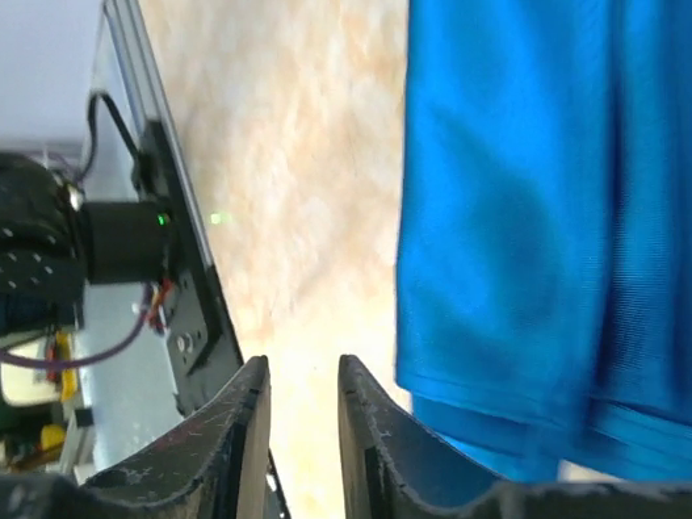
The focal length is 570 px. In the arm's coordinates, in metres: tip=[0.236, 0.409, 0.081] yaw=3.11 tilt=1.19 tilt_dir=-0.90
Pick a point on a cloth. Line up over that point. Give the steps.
Cloth: pixel (637, 264)
Going straight down, the gripper lands at: (464, 345)
Gap right in the picture ~ 0.054 m
Gap up in the picture ~ 0.028 m
Picture right, in the arm's axes = (cos(yaw), sin(yaw)) = (cos(3.11), sin(3.11)) = (-1.000, 0.032)
Picture up, in the arm's axes = (-sin(yaw), cos(yaw)) = (-0.032, -1.000)
Move = gap right * picture right + gap up * picture up = 0.054 * (-1.000, 0.032) + 0.028 * (-0.032, -1.000) = (-0.055, -0.026) m
Target = tip + move = (0.236, 0.409) + (-0.055, -0.026) = (0.181, 0.383) m
Length of the move = sqrt((-0.055)**2 + (-0.026)**2) = 0.061 m
Lined up before moving (within 0.02 m)? 0.061 >= 0.02, so no
